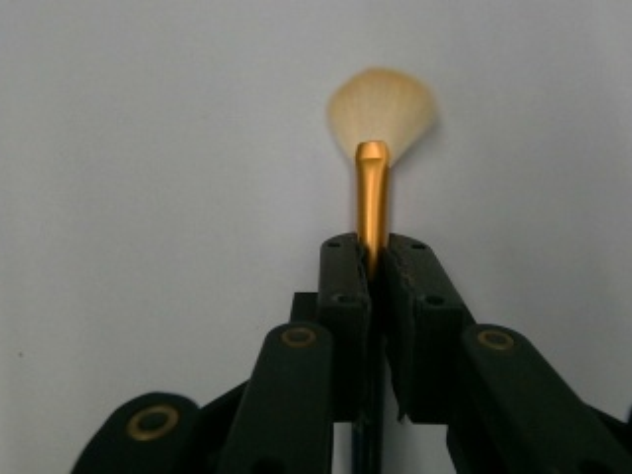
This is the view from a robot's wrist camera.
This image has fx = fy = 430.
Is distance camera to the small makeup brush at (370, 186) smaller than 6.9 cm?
Nope.
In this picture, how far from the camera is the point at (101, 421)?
10.8 cm, roughly.
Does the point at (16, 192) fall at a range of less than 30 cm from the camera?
Yep.
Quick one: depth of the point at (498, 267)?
Approximately 10.8 cm.
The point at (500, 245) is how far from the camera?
Its depth is about 10.9 cm.
